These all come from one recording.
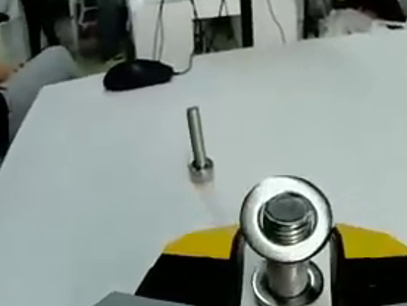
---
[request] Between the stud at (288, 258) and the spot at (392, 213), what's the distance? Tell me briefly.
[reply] Around 11.0 cm.
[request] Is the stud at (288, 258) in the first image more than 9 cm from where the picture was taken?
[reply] yes
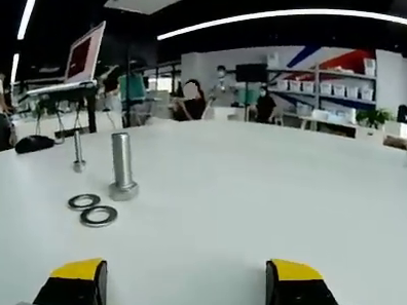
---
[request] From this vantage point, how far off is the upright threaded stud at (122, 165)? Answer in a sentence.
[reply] The camera is 20.1 cm from the upright threaded stud at (122, 165).
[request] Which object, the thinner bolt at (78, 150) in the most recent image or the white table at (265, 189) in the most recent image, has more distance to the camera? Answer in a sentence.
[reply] The thinner bolt is the more distant one.
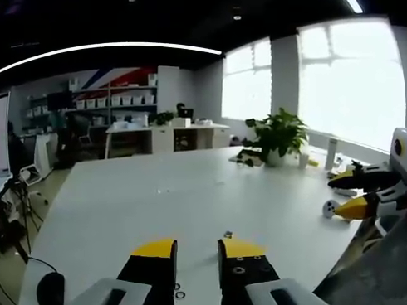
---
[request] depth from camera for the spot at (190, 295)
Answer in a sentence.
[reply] The camera is 24.0 cm from the spot at (190, 295).
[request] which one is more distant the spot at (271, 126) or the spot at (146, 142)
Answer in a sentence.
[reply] I think the spot at (146, 142).
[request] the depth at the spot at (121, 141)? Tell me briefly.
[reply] Roughly 435.8 cm.
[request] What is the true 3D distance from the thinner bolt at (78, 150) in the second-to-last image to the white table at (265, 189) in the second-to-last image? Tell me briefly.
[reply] Approximately 26.1 cm.
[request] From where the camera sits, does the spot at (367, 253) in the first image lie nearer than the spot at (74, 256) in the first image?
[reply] yes
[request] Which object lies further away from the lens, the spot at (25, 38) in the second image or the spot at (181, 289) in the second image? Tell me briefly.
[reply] The spot at (25, 38) in the second image.
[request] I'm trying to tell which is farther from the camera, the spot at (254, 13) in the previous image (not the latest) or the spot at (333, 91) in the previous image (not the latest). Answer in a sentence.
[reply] The spot at (333, 91) in the previous image (not the latest) is further.
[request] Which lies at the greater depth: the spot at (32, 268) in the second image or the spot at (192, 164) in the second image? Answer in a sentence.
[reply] The spot at (192, 164) in the second image is farther.
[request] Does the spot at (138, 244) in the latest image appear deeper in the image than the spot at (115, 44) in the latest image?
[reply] no
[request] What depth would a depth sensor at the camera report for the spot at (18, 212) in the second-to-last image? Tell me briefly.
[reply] Roughly 14.6 cm from the viewpoint.
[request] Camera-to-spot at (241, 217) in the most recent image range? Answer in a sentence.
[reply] The spot at (241, 217) in the most recent image sits about 50.6 cm away.
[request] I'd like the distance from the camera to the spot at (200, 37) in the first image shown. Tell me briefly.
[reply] Somewhere near 196.2 cm.
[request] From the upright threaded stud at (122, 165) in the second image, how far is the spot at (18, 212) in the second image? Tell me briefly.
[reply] ~12.1 cm
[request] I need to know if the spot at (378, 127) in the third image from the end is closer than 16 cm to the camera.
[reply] no
